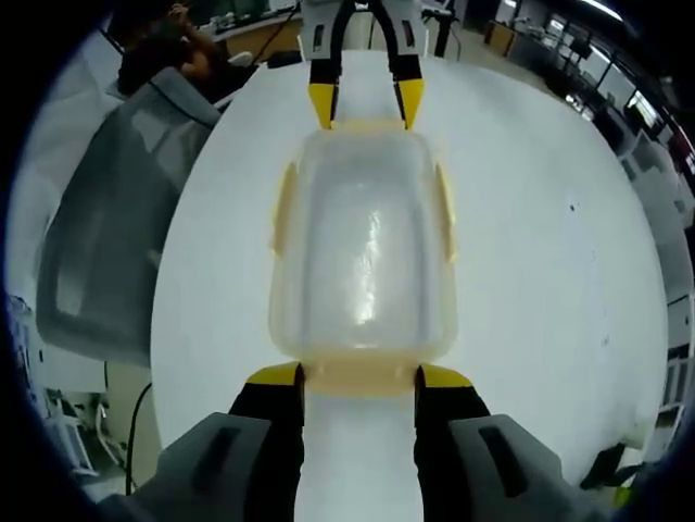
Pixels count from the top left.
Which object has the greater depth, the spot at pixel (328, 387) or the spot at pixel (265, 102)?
I think the spot at pixel (265, 102).

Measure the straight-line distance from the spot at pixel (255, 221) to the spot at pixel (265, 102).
About 259 millimetres, straight-line.

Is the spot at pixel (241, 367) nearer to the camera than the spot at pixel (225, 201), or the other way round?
the spot at pixel (241, 367)

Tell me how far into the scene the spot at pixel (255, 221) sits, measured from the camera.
Depth: 225 millimetres.

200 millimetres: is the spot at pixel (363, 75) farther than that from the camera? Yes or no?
yes

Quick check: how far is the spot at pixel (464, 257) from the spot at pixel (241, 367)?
Roughly 235 millimetres.

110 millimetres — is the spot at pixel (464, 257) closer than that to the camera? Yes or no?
no

